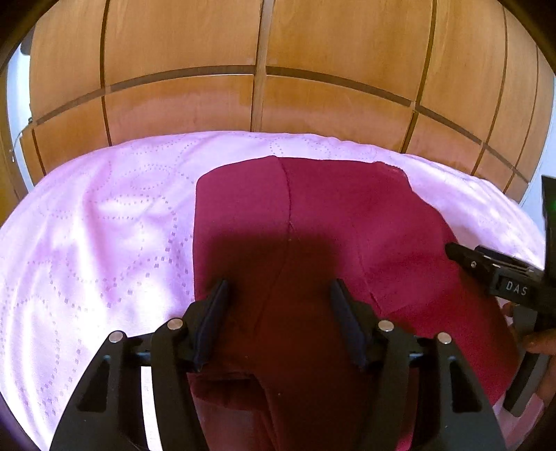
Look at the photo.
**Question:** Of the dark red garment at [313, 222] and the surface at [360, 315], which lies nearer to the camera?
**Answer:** surface at [360, 315]

